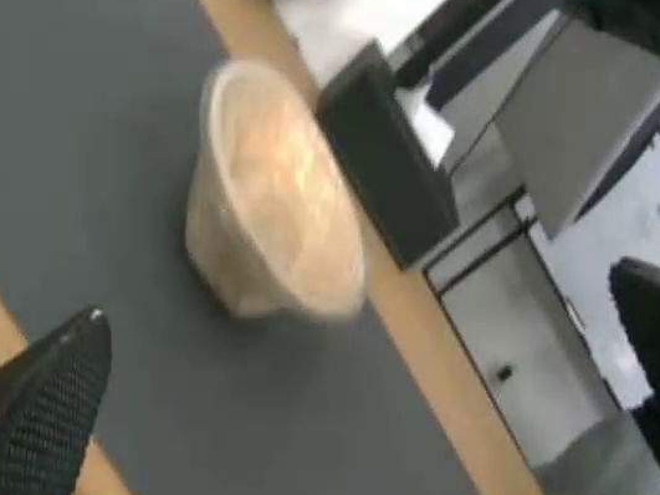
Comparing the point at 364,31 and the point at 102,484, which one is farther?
the point at 364,31

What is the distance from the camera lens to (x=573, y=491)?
1.253 meters

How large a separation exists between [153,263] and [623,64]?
160.2 centimetres

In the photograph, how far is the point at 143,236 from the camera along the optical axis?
1.175 ft

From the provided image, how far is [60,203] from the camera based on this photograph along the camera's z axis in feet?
1.011

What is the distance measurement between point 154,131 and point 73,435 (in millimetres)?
341

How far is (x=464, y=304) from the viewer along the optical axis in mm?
3223

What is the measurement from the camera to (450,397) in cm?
78.3

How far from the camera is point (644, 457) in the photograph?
117.8cm

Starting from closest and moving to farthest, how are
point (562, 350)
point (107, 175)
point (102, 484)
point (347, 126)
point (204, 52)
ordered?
1. point (102, 484)
2. point (107, 175)
3. point (204, 52)
4. point (347, 126)
5. point (562, 350)

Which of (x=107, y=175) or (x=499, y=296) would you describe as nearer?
(x=107, y=175)

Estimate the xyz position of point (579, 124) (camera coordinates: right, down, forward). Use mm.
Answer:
(714, -261, 1755)

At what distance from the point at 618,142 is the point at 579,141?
150 millimetres

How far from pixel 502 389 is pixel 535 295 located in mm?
418

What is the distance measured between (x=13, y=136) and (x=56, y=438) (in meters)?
0.243

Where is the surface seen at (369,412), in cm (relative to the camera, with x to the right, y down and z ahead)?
(3.5, 10.9, 53.3)

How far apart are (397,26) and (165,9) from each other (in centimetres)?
39.6

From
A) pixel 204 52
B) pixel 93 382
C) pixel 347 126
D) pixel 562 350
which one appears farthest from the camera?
pixel 562 350

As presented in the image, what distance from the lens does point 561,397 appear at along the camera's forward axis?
10.365 ft

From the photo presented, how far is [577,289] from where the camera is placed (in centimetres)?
289.5

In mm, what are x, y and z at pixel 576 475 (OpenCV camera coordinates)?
(507, 354, 1261)

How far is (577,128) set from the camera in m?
1.760

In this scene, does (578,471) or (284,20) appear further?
(578,471)
